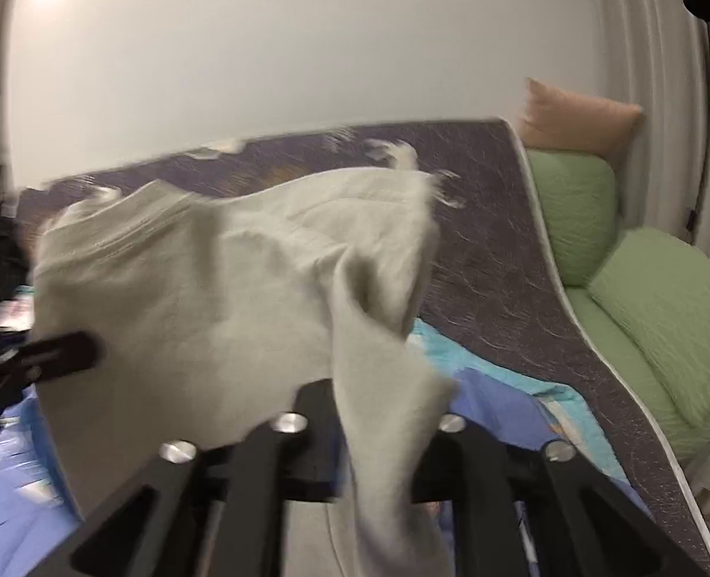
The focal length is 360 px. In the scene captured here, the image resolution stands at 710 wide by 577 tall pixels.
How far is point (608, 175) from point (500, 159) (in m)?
0.38

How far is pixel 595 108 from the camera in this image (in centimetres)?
78.2

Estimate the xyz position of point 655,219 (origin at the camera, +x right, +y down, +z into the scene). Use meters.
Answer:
(0.922, -0.194, 0.807)

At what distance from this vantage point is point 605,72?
88.3cm

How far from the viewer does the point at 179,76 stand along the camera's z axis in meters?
0.96

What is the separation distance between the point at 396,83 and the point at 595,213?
72.3 cm

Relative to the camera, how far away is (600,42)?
842 millimetres

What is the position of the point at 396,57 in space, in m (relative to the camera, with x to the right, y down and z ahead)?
(0.123, -0.704, 0.935)

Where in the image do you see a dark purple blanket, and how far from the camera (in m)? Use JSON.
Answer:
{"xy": [484, 241], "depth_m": 0.836}

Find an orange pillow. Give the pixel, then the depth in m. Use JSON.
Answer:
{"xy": [578, 119], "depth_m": 0.812}

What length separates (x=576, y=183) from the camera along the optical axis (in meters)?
0.87

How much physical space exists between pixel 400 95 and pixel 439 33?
25.5 centimetres

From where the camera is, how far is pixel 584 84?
3.026 feet

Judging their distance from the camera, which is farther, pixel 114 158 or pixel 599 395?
pixel 114 158

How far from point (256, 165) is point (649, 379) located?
112.2 centimetres

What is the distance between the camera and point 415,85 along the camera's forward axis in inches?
37.93

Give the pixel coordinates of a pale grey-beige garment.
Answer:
(227, 289)

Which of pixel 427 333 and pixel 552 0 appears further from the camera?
pixel 552 0

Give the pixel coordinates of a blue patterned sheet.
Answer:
(3, 476)

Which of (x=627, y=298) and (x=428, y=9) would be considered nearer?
(x=627, y=298)

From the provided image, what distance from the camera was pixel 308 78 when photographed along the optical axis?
967mm
